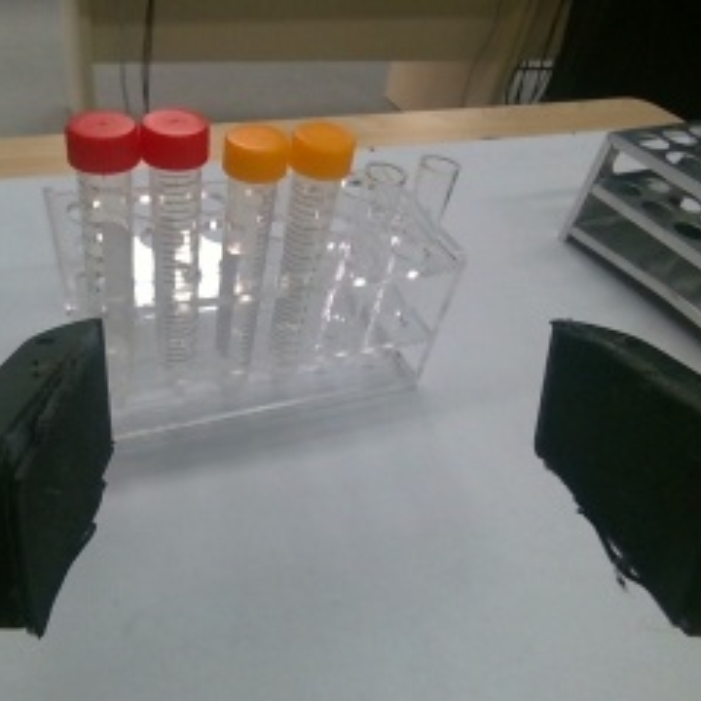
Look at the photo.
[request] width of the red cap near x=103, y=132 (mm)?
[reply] approx. 19mm
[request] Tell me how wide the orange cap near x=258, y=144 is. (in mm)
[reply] approx. 20mm
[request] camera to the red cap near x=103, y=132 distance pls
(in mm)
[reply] approx. 178mm
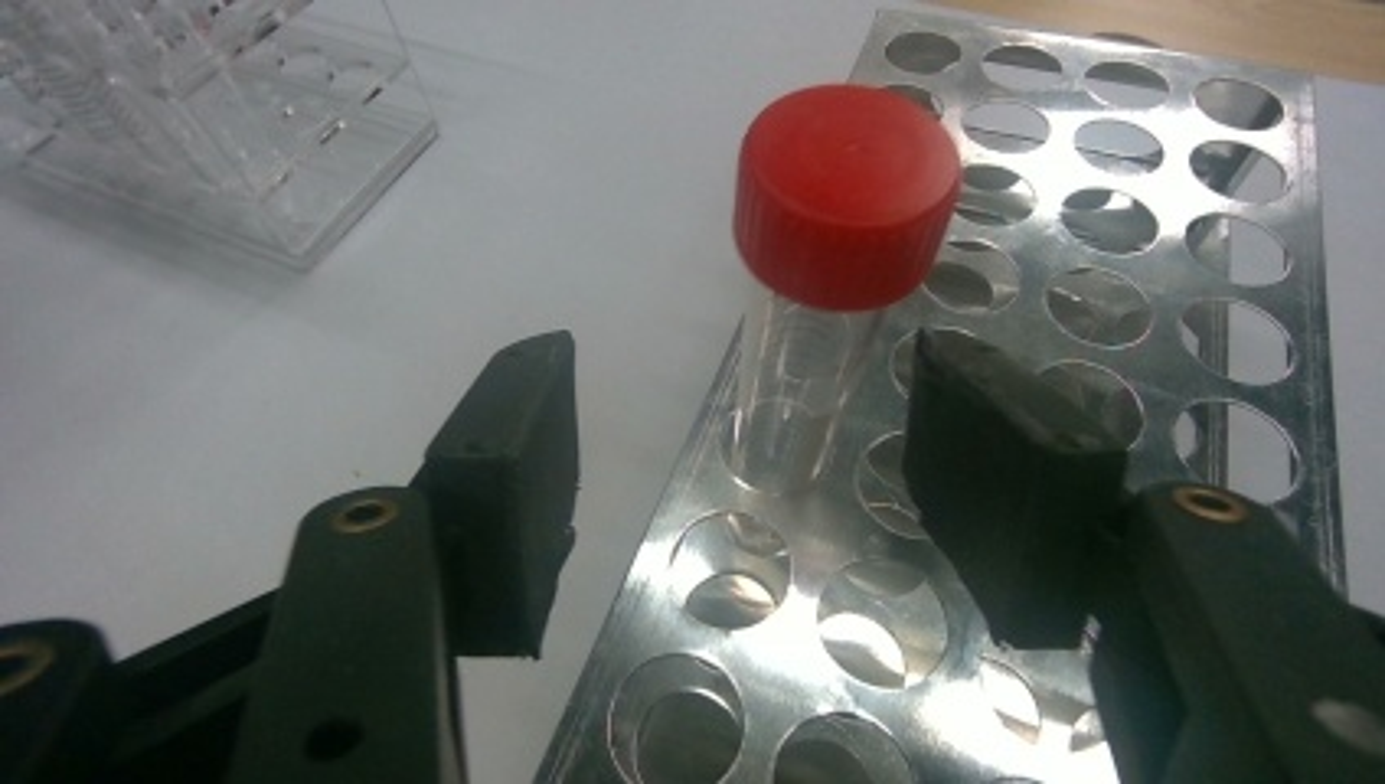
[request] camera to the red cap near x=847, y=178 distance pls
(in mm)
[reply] approx. 64mm
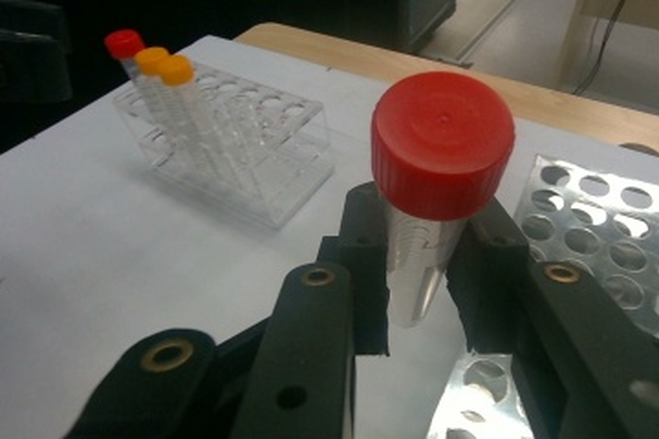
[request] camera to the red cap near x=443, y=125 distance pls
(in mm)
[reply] approx. 49mm
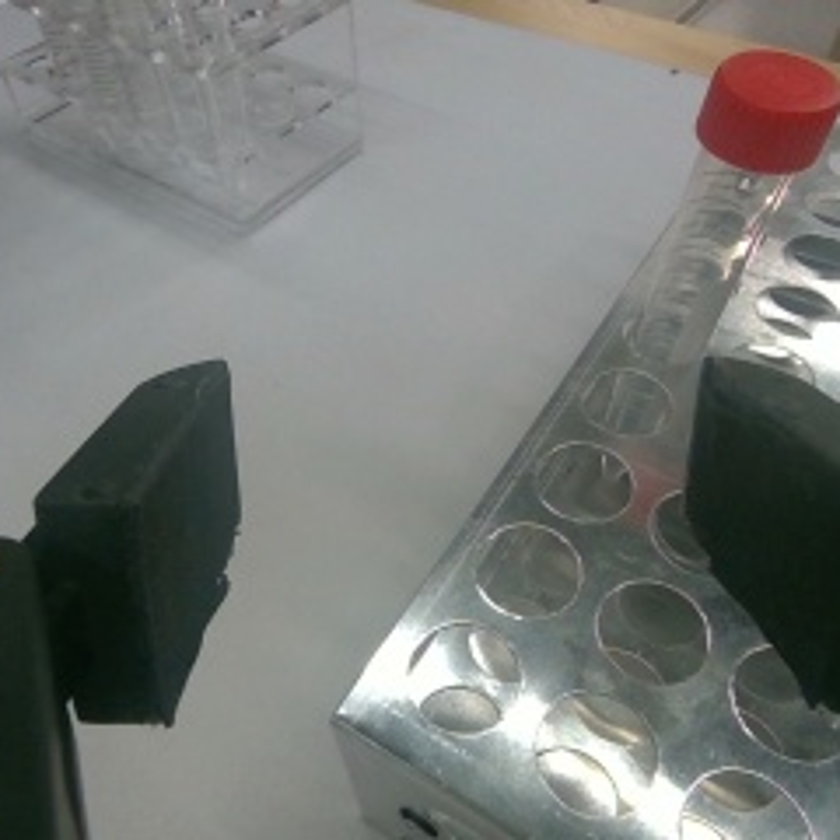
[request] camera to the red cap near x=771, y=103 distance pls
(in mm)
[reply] approx. 120mm
